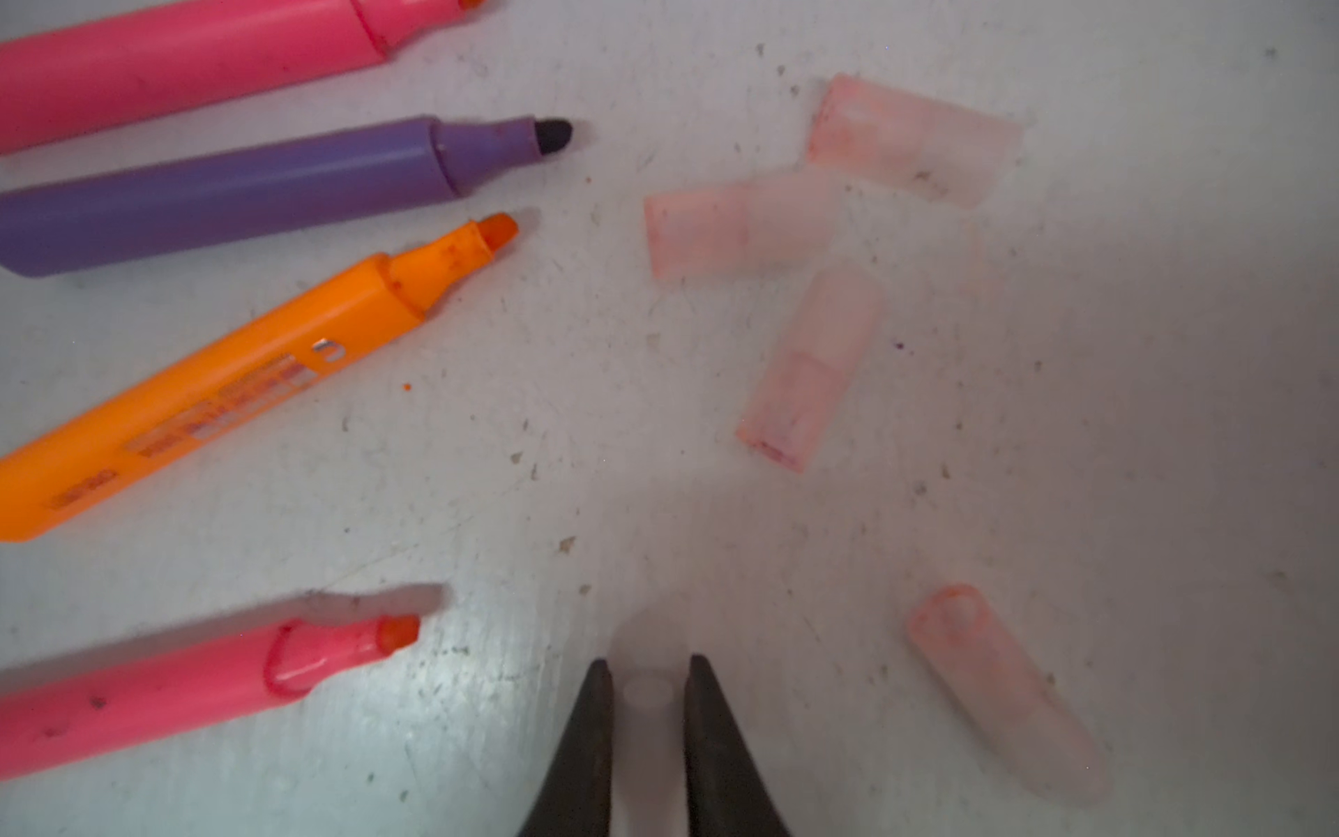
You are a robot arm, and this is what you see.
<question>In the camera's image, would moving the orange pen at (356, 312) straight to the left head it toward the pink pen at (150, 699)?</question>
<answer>Yes.</answer>
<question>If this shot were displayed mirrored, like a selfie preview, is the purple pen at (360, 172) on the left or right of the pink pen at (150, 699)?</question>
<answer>Left.</answer>
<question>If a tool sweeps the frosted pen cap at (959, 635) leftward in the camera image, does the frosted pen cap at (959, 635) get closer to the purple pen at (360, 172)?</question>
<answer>Yes.</answer>
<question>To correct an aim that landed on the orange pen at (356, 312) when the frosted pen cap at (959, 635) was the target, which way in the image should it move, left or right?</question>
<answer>Right.</answer>
